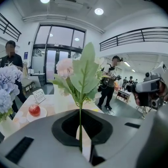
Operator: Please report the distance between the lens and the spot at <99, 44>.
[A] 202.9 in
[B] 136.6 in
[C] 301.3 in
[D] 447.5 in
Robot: B
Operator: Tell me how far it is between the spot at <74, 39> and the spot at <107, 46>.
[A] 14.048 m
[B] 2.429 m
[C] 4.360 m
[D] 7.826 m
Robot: B
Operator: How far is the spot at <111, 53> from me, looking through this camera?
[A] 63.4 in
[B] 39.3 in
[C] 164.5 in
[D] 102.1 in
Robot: D
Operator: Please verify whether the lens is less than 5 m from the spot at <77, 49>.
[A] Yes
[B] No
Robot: A
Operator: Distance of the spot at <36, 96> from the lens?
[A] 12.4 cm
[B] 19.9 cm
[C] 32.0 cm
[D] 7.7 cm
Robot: C
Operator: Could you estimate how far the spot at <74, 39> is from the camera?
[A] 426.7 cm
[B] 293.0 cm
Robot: B
